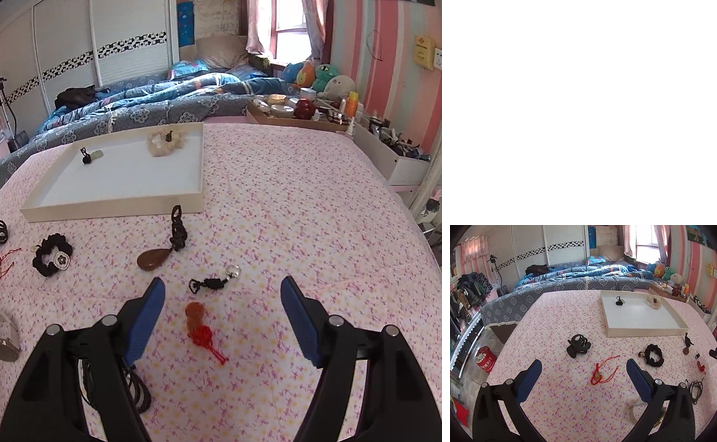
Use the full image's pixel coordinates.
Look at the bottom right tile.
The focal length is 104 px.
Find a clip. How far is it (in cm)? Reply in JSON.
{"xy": [578, 345], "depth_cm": 22.3}
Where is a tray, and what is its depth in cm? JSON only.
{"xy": [647, 334], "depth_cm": 25.7}
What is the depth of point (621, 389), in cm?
17.2
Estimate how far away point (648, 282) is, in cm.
71.7
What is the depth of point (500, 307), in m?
0.771
